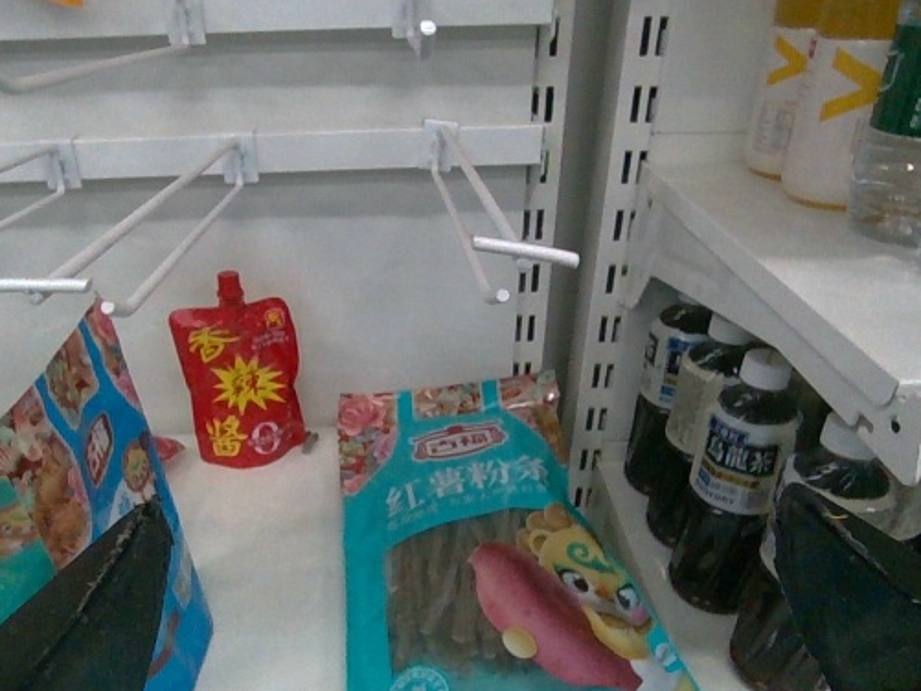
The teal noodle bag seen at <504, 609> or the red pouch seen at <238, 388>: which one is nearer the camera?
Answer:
the teal noodle bag
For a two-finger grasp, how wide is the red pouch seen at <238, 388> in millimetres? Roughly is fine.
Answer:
95 mm
